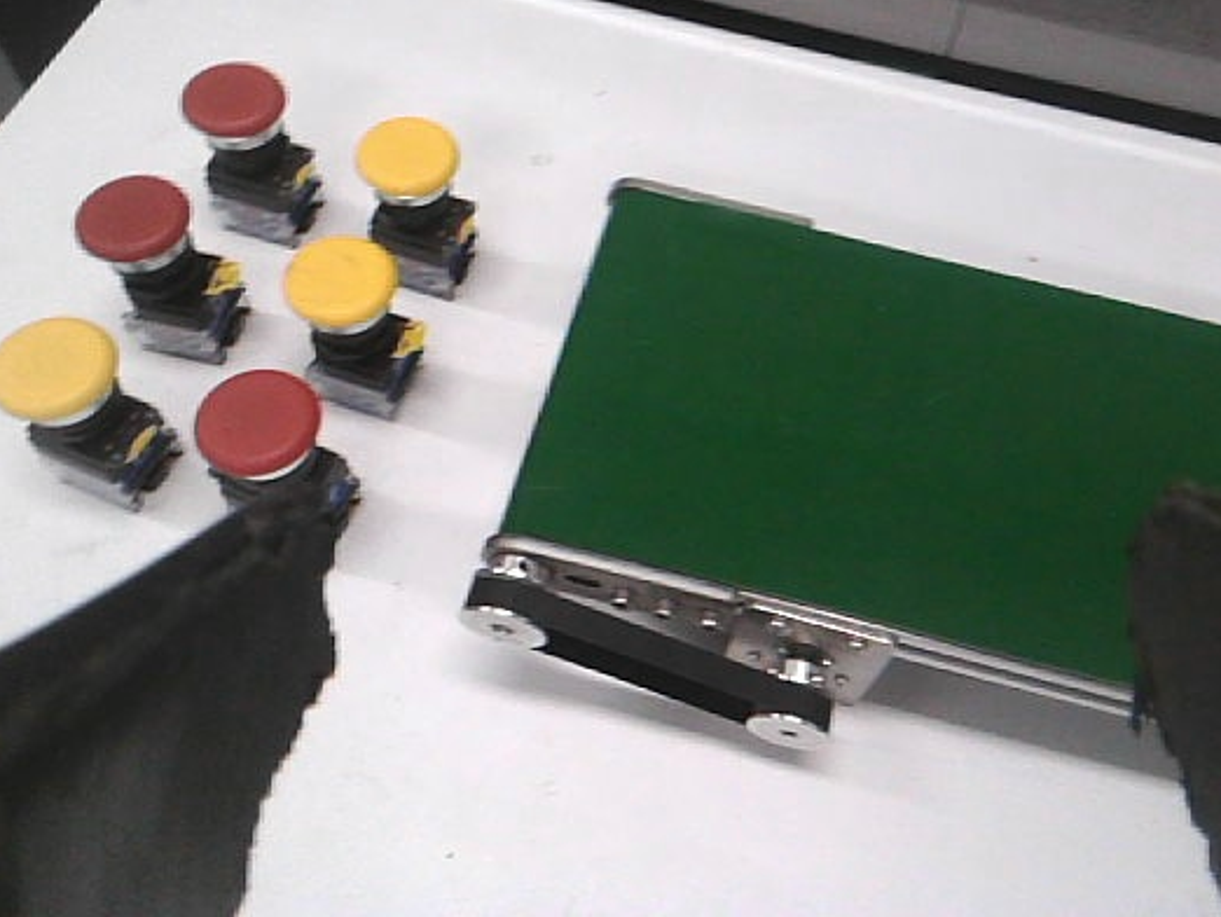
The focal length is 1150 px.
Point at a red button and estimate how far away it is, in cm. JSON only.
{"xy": [256, 419], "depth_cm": 36.6}
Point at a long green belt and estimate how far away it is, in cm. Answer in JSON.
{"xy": [911, 443], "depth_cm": 39.7}
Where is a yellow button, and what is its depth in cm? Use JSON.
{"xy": [52, 366], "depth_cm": 36.8}
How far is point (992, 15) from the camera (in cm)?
56.4
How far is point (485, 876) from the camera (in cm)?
37.0
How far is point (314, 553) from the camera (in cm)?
10.1
